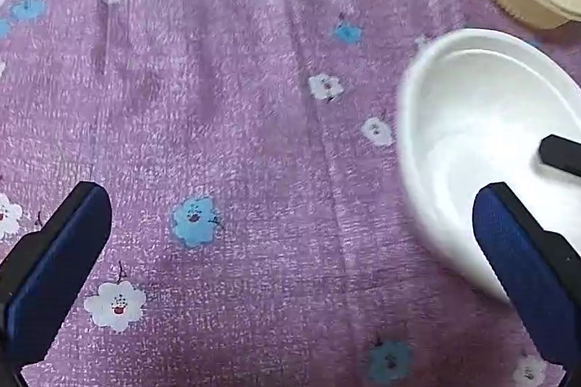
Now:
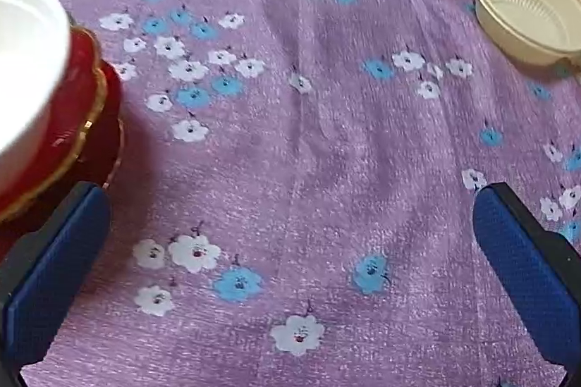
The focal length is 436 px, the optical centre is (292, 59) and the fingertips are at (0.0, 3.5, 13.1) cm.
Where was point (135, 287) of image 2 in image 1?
out of view
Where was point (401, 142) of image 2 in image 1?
[230, 49]
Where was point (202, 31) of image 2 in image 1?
out of view
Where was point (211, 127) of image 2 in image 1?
[8, 62]
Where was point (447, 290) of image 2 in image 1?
[295, 233]
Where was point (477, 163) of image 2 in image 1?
[329, 66]
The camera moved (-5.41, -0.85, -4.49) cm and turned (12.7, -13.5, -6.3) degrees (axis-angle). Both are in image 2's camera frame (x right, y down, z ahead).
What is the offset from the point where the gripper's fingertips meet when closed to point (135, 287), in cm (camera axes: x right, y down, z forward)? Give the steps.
Match in image 1: out of view, so can't triangulate
Depth ≈ 18.7 cm
Right of the camera ≈ -7.9 cm
Down from the camera ≈ 11.5 cm
From the fingertips = (right, down, depth) - fingertips = (-7.9, 11.5, 18.7) - (0.0, 3.5, 13.1) = (-7.9, 8.0, 5.6) cm
Is that point where the fingertips would close? no
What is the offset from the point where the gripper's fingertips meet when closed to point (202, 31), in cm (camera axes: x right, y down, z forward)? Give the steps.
Match in image 1: out of view, so can't triangulate
Depth ≈ 34.3 cm
Right of the camera ≈ -7.2 cm
Down from the camera ≈ -2.3 cm
From the fingertips = (right, down, depth) - fingertips = (-7.2, -2.3, 34.3) - (0.0, 3.5, 13.1) = (-7.2, -5.8, 21.2) cm
Is that point where the fingertips would close? no
